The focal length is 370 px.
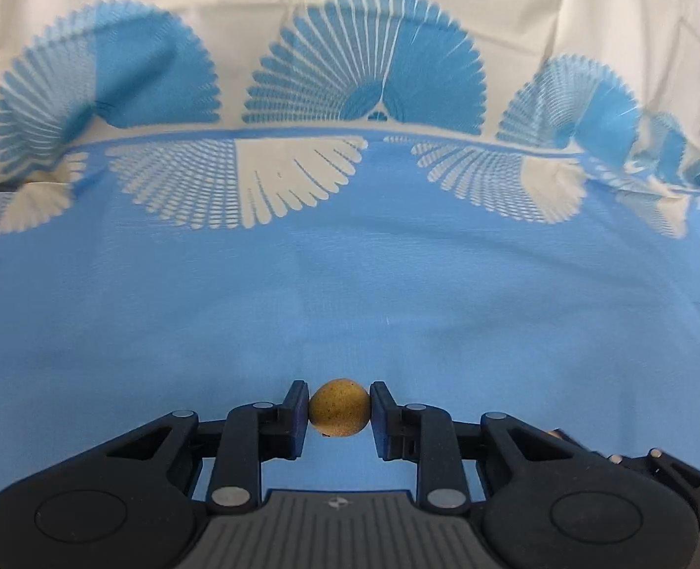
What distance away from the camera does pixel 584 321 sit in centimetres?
26.5

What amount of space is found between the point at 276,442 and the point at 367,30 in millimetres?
353

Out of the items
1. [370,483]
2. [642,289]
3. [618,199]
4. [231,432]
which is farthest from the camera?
[618,199]

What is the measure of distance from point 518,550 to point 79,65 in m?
0.410

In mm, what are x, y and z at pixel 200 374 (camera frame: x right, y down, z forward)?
(-91, 54, 206)

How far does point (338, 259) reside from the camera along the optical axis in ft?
0.885

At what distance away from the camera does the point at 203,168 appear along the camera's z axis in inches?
11.75

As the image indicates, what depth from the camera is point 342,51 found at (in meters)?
0.302

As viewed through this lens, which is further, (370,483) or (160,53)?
(160,53)

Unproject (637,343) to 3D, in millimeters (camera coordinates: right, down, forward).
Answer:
(265, 50, 258)

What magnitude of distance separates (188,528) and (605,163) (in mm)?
583

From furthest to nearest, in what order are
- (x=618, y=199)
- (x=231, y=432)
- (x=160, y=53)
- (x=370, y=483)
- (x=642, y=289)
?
(x=618, y=199)
(x=642, y=289)
(x=160, y=53)
(x=370, y=483)
(x=231, y=432)

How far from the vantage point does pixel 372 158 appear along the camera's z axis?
1.108 ft

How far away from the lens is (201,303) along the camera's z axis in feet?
0.766

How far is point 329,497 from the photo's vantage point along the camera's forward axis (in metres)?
0.059

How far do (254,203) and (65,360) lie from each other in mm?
193

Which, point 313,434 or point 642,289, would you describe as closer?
point 313,434

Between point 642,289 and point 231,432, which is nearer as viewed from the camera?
point 231,432

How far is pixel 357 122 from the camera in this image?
14.08 inches

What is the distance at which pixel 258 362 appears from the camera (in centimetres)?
21.6

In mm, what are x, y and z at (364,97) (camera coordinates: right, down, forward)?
(16, -192, 343)

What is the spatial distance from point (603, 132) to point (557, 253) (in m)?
0.272

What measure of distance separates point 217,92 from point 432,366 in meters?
0.303
